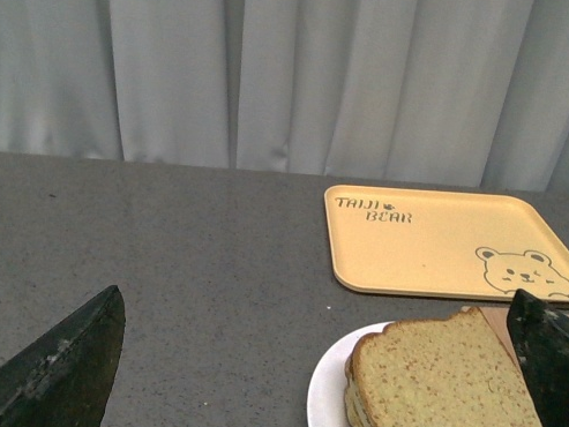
The z-distance from the camera to the top slice is 33.4 cm.
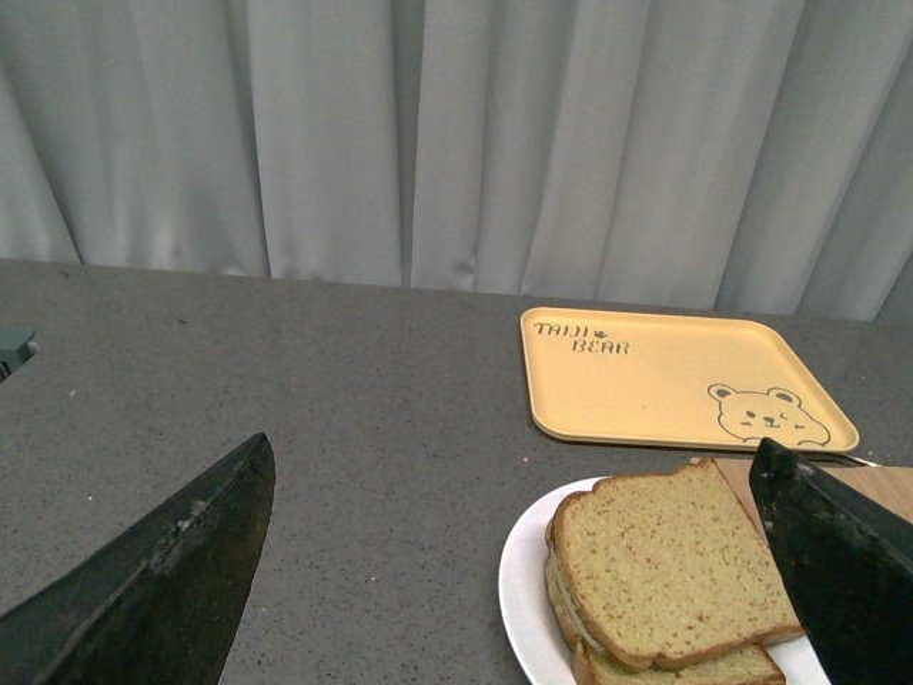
The z-distance from the camera to the plate @ (544, 655) is 32.3 cm.
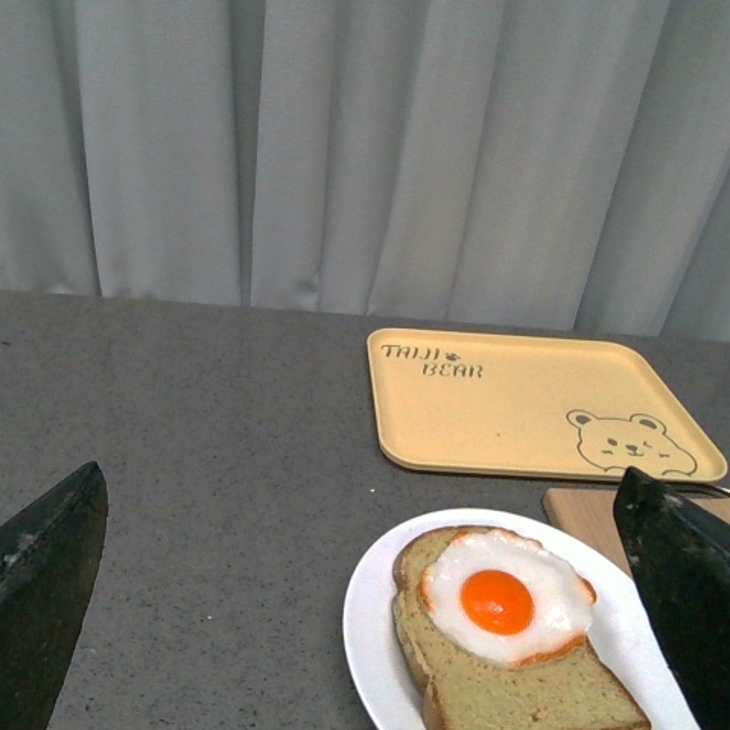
The z-distance from the camera to the bamboo cutting board @ (580, 513) is 46.9 cm.
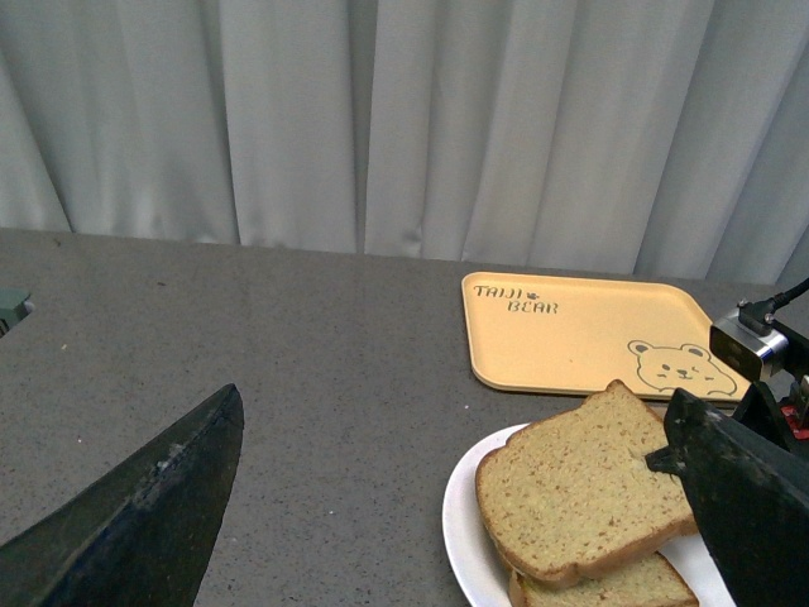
The z-distance from the camera to the top slice is 32.4 cm.
